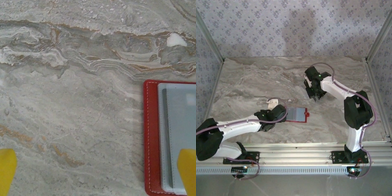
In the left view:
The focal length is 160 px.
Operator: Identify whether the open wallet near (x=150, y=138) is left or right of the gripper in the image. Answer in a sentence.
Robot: From the hand's current position, the open wallet near (x=150, y=138) is to the right.
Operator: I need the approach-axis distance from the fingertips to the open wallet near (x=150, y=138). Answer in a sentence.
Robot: Depth-wise, along the approach, the open wallet near (x=150, y=138) lies in front of the fingers by 5.0 centimeters.
